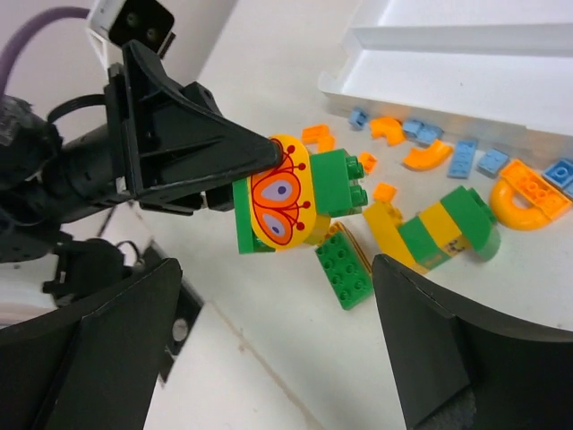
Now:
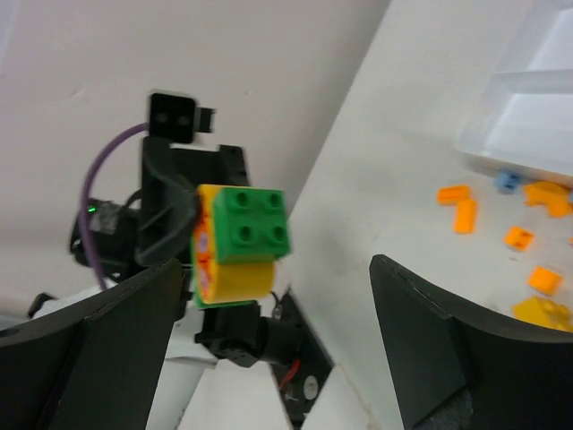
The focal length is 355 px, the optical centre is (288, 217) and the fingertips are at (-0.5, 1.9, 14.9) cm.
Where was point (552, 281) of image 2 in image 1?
[390, 193]
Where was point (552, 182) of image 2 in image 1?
[391, 117]
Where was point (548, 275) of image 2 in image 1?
[387, 188]
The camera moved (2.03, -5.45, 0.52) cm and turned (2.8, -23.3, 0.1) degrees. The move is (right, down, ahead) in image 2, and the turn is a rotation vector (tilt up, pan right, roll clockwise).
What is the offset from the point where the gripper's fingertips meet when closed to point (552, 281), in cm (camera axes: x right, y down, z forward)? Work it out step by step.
In image 1: (390, 193)
Lens distortion: small
With the camera's turn undone = (390, 193) rotated by (-2.8, 23.3, -0.1) degrees = (578, 207)
Parallax in y = 207 - 281 = -74 px
Pixels from centre = 207 - 217 = -10 px
Depth = (focal length · move down - pixels from centre · move ahead) / parallax = (355 · (-5.45) - (-10) · 0.52) / (-74) = (-1934.75 - (-5.2)) / (-74) = -1929.55 / (-74) = 26.1 cm
Right of the camera ≈ 19.8 cm
Down from the camera ≈ 4.8 cm
Offset = (right, down, depth) - fingertips = (19.8, 4.8, 26.1) - (-0.5, 1.9, 14.9) = (20.3, 2.9, 11.2) cm
If I closed now, would that point be between the fingertips? no
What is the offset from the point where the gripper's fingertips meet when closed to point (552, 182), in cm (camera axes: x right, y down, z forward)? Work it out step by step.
In image 1: (391, 117)
Lens distortion: small
With the camera's turn undone = (391, 117) rotated by (-2.8, 23.3, -0.1) degrees = (577, 114)
Parallax in y = 114 - 182 = -68 px
Pixels from centre = 114 - 217 = -103 px
Depth = (focal length · move down - pixels from centre · move ahead) / parallax = (355 · (-5.45) - (-103) · 0.52) / (-68) = (-1934.75 - (-53.56)) / (-68) = -1881.19 / (-68) = 27.7 cm
Right of the camera ≈ 21.0 cm
Down from the camera ≈ -2.8 cm
Offset = (right, down, depth) - fingertips = (21.0, -2.8, 27.7) - (-0.5, 1.9, 14.9) = (21.5, -4.7, 12.8) cm
If I closed now, would that point be between the fingertips? no
